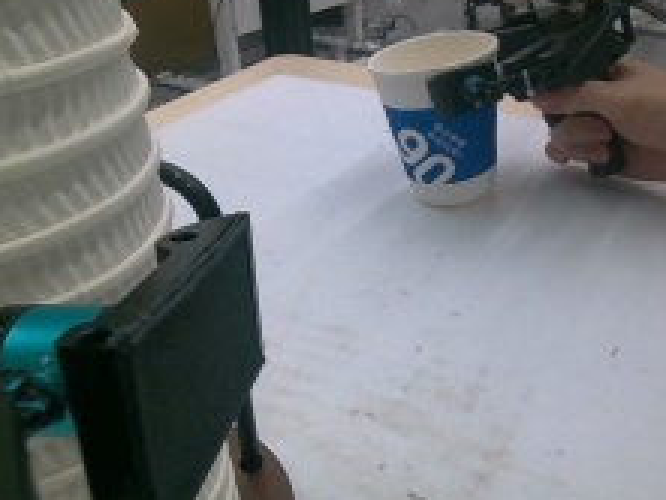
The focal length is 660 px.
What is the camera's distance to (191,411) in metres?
0.085

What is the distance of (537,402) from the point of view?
10.80 inches

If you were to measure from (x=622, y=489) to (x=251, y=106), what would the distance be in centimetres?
45.8

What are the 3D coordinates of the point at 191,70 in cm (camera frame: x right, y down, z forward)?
(-54.4, -70.9, 270.0)

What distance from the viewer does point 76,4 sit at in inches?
4.97

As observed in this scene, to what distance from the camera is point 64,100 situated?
127mm

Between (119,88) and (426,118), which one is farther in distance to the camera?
(426,118)

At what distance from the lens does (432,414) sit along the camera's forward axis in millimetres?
275

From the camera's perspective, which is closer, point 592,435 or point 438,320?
point 592,435

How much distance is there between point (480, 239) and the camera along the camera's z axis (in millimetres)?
387

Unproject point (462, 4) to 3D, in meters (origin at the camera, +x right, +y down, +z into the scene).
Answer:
(0.699, -1.325, 3.445)

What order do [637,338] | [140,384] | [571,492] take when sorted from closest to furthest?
[140,384] → [571,492] → [637,338]

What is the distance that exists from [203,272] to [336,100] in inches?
20.90

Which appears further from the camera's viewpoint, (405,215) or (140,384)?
(405,215)

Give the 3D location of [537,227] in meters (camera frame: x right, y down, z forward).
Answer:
(0.128, -0.014, 0.396)

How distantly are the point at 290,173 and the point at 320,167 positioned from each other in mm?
23

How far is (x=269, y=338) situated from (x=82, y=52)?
0.703 feet

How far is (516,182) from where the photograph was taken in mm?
446

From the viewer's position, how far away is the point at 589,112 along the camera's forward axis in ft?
1.255

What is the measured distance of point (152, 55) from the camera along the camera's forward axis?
269.8cm

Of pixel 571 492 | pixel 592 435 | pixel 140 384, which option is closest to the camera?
pixel 140 384

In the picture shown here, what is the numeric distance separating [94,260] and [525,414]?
0.194 meters

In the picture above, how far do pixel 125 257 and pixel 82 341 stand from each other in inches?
3.03
